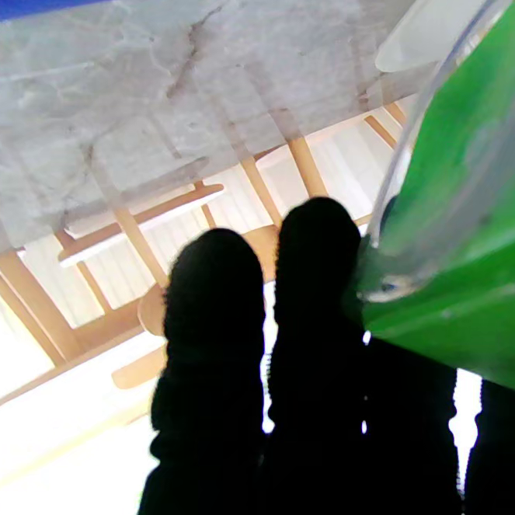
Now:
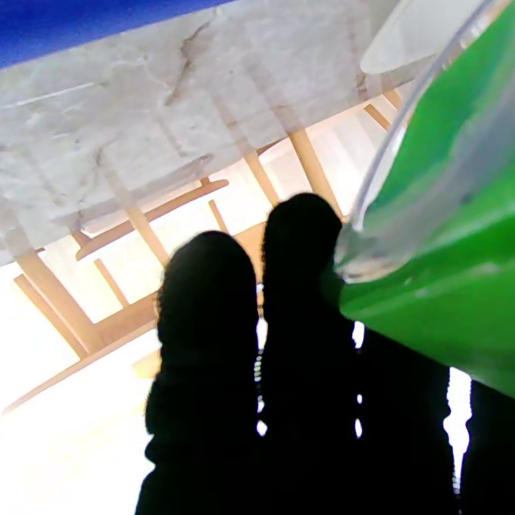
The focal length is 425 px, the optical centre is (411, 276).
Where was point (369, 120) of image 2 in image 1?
[370, 131]
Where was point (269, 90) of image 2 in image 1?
[274, 90]
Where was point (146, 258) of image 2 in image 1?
[133, 262]
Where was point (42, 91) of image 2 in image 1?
[38, 66]
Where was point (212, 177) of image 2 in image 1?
[206, 181]
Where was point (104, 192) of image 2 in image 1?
[92, 189]
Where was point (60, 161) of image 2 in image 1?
[51, 149]
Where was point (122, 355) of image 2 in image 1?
[102, 363]
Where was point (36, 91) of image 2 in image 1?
[32, 65]
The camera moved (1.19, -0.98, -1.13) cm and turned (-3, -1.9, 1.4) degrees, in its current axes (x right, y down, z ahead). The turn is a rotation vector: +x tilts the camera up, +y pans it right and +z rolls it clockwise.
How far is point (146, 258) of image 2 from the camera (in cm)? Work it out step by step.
Same point in image 1: (133, 262)
Lens distortion: small
Corrected for the turn = (133, 262) rotated by (3, 1.9, -1.4) degrees = (151, 247)
Disparity in y = 247 - 258 = -11 px
Pixels from centre = 247 - 276 = -29 px
Depth = (focal length * move down - pixels from centre * move ahead) / disparity = (425 * (-0.98) - (-29) * (-1.13)) / (-11) = (-416.5 - 32.77) / (-11) = -449.27 / (-11) = 40.8 cm
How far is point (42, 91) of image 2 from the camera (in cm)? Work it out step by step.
Same point in image 1: (38, 66)
Lens distortion: too large to triangulate
Estimated depth ~ 17.8 cm
